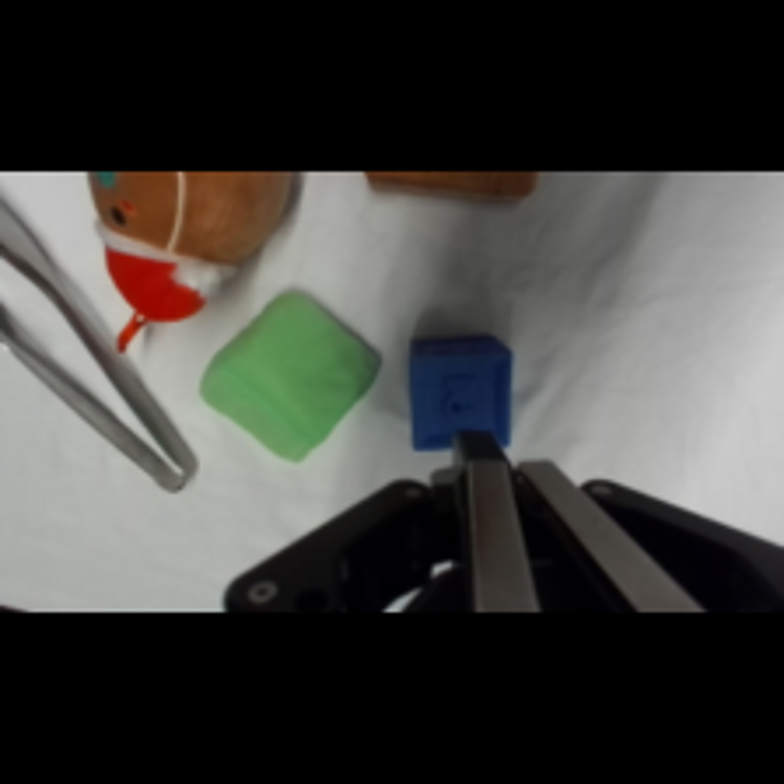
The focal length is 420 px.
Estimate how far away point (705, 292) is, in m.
0.26
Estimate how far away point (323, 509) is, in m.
0.32
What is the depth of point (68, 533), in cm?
33.4
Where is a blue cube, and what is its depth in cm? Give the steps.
Pixel: (460, 386)
Endpoints: (411, 393), (509, 393)
Size in pixels = 509 - 411 = 98 px
Actual size ~ 5.4 cm
Depth = focal length * actual size / size in pixels = 420 * 5.4 / 98 = 23.1 cm
